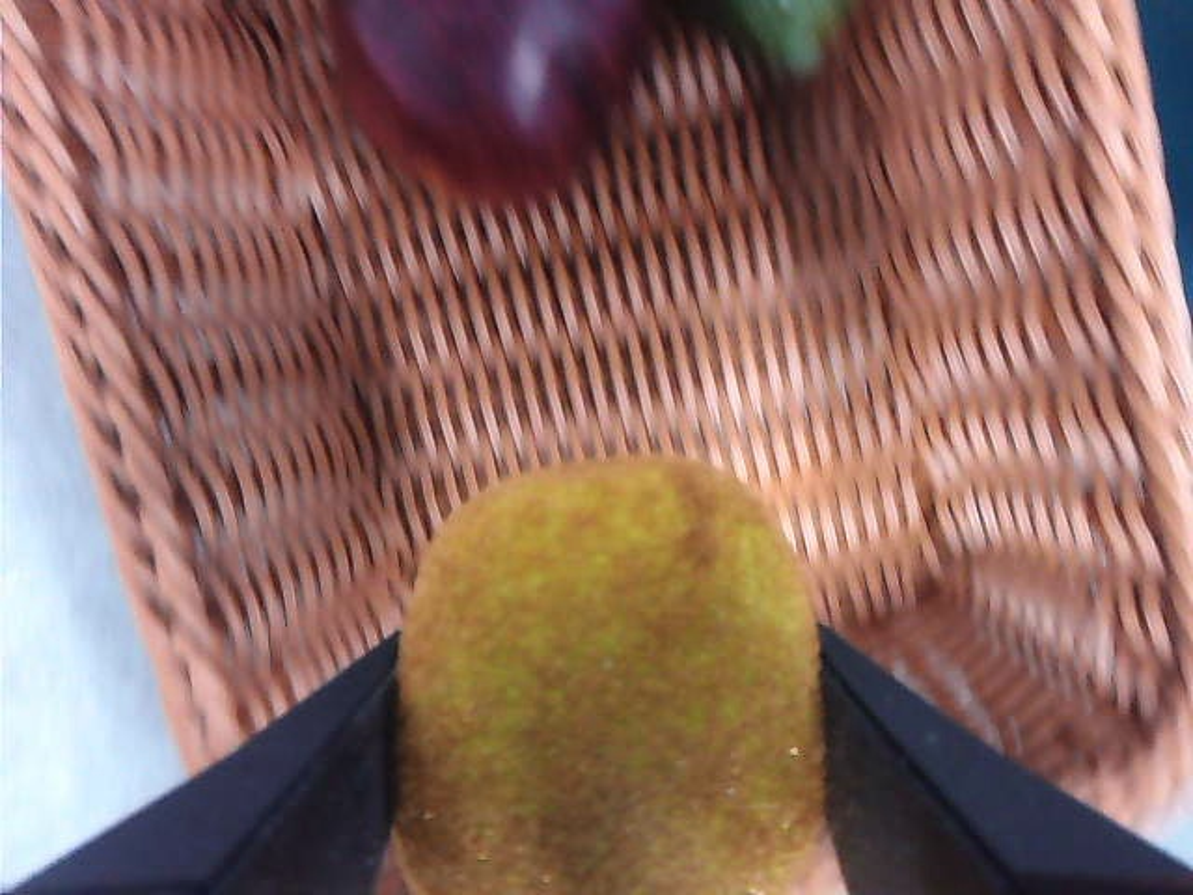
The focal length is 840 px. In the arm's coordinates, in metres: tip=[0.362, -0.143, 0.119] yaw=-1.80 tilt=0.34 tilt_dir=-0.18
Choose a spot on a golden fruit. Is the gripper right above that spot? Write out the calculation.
Golden fruit: at (612, 675)
Going straight down, the gripper lands at: (617, 651)
Gap right in the image ≈ 0.000 m
Gap up in the image ≈ 0.004 m
Image right, in the arm's axes = (cos(yaw), sin(yaw)) = (cos(-1.80), sin(-1.80)) = (-0.227, -0.974)
Image up, in the arm's axes = (-sin(yaw), cos(yaw)) = (0.974, -0.227)
Move = gap right * image right + gap up * image up = 0.000 * (-0.227, -0.974) + 0.004 * (0.974, -0.227) = (0.004, -0.001) m
Target = tip + move = (0.362, -0.143) + (0.004, -0.001) = (0.366, -0.144) m
Distance to move = sqrt(0.004^2 + (-0.001)^2) = 0.004 m
Lined up (within 0.02 m)? 0.004 < 0.02, so yes
